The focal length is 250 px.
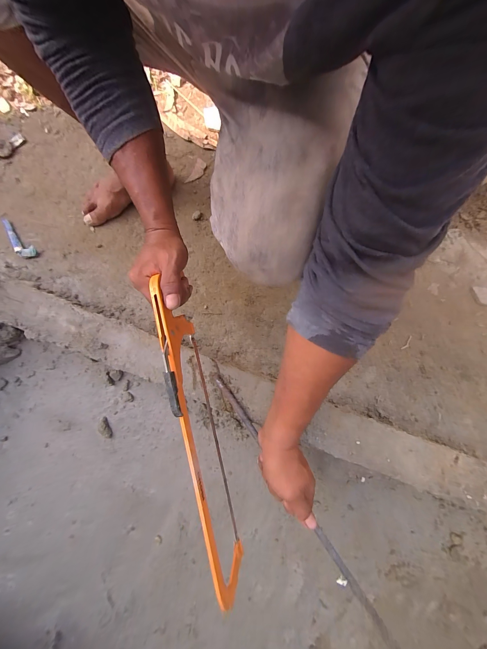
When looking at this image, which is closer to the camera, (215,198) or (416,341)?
(215,198)

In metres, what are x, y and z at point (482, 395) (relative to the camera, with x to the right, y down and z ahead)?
(0.503, 0.151, 0.525)

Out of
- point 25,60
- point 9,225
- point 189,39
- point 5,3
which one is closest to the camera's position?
point 189,39

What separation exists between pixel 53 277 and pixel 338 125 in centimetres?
62.6

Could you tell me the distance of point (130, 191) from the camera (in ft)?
1.114

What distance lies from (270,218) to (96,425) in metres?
0.536

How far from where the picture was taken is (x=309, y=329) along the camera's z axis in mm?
282

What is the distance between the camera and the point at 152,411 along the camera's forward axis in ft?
1.752

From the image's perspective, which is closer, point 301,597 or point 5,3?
point 5,3

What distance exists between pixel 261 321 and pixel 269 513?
0.387 metres

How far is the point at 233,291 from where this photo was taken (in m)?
0.576

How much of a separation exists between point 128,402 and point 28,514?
11.34 inches

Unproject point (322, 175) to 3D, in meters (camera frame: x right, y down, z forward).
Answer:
(0.079, -0.150, 0.250)

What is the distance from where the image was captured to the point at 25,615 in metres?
0.467

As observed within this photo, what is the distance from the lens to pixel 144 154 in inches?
12.83

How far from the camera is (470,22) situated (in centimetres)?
11.5

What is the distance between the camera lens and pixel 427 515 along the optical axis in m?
0.485

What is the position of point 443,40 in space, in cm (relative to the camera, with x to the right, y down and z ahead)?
(9.8, -13.9, 12.2)

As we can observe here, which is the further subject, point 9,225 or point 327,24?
point 9,225

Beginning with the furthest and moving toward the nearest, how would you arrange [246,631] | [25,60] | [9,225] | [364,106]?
[9,225] → [246,631] → [25,60] → [364,106]

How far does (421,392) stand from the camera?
0.527 metres

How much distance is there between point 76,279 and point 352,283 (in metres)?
0.600

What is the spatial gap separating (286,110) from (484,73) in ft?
0.589
